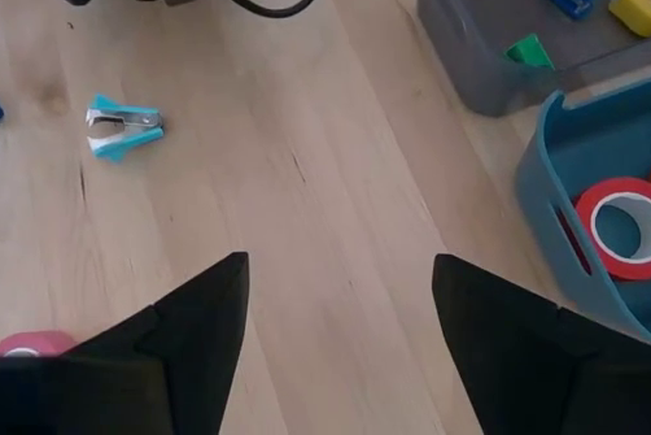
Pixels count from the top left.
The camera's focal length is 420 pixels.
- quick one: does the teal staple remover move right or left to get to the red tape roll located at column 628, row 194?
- Right
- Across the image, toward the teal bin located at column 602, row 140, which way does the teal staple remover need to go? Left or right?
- Right
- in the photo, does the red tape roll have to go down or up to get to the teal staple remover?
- Up
